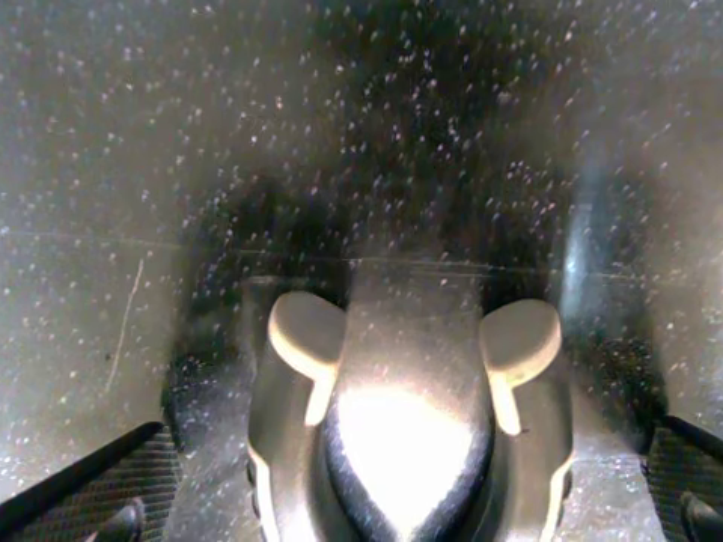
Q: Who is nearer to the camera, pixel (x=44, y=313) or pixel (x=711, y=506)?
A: pixel (x=711, y=506)
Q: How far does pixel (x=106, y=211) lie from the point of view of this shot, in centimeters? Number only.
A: 8.0
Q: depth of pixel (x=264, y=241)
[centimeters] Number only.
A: 8.0
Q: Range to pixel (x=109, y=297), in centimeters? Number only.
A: 8.7
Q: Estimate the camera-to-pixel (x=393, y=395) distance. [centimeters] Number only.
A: 9.2
